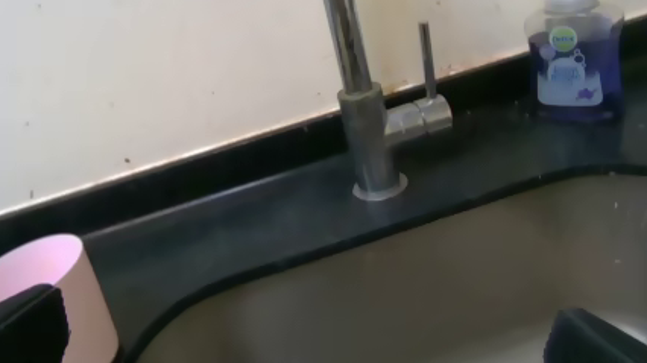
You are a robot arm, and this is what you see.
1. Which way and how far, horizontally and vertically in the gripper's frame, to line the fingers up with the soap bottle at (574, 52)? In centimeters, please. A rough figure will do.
right by 23 centimeters; down by 6 centimeters
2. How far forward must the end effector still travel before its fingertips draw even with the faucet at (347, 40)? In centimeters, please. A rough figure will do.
about 30 centimeters
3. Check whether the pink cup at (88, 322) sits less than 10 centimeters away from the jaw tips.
no
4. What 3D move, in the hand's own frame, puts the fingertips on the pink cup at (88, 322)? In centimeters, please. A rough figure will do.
left by 14 centimeters; down by 17 centimeters; forward by 15 centimeters
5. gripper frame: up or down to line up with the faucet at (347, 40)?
down
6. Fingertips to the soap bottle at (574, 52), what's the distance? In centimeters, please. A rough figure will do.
about 44 centimeters
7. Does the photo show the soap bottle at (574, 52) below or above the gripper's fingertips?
above
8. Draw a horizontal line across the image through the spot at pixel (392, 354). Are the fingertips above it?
yes
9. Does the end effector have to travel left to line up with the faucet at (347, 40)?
no
